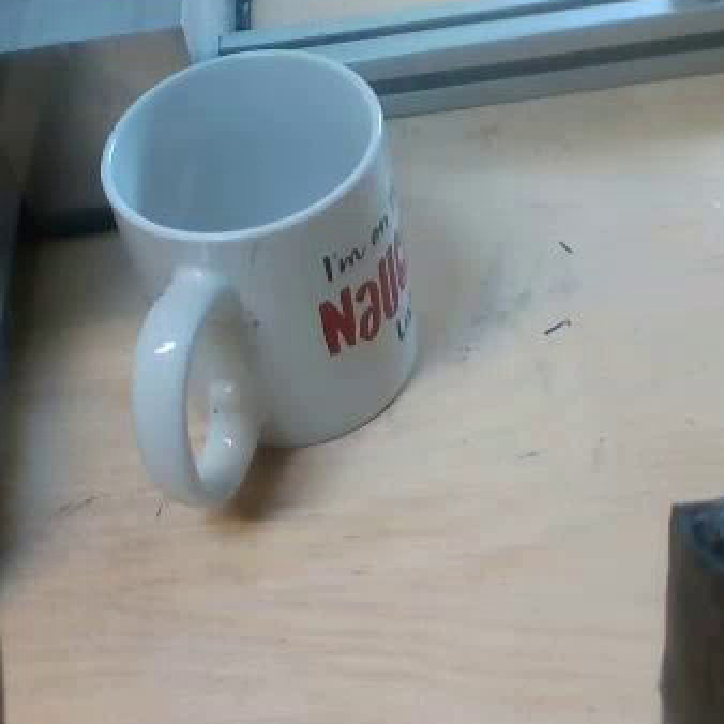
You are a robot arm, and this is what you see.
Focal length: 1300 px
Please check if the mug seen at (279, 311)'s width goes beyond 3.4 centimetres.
yes
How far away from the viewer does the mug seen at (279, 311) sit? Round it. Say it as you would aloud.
thirty-six centimetres
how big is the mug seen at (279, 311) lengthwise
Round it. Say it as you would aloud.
twelve centimetres
